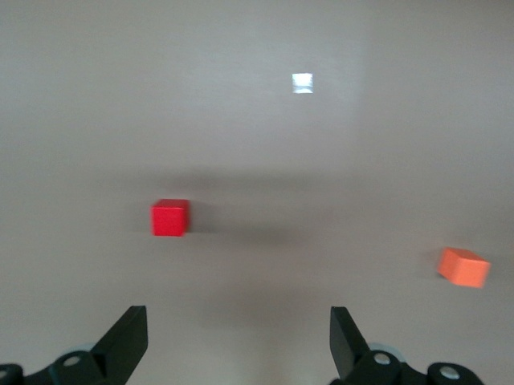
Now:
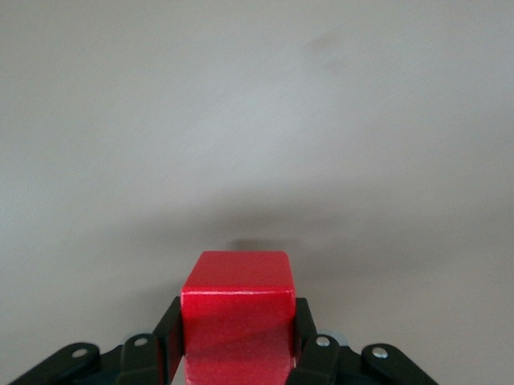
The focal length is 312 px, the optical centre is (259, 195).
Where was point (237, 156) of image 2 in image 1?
[244, 122]
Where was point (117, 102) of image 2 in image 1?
[196, 81]
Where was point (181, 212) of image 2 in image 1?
[211, 141]
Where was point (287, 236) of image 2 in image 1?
[257, 165]
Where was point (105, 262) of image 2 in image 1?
[171, 154]
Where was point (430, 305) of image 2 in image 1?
[313, 216]
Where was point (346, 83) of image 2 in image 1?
[304, 102]
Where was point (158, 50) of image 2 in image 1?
[221, 62]
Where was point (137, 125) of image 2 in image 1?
[203, 95]
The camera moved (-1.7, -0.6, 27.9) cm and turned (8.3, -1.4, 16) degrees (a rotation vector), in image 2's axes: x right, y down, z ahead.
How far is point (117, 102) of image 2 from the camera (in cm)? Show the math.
Same point in image 1: (196, 81)
Lens distortion: small
Corrected for the turn = (196, 81) rotated by (-8.3, 1.4, -16) degrees = (184, 149)
Disparity in x = 184 − 117 = 67 px
Pixels from centre = 184 − 259 = -75 px
Depth = (focal length × move right − pixels from centre × move ahead) ÷ disparity = (312 × (-1.7) − (-75) × 27.9) ÷ 67 = (-530.4 − (-2092.5)) ÷ 67 = 1562.1 ÷ 67 = 23.3 cm
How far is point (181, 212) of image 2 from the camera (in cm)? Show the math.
Same point in image 1: (211, 141)
Lens distortion: small
Corrected for the turn = (211, 141) rotated by (-8.3, 1.4, -16) degrees = (213, 200)
Disparity in x = 213 − 181 = 32 px
Pixels from centre = 213 − 259 = -46 px
Depth = (focal length × move right − pixels from centre × move ahead) ÷ disparity = (312 × (-1.7) − (-46) × 27.9) ÷ 32 = (-530.4 − (-1283.4)) ÷ 32 = 753 ÷ 32 = 23.5 cm
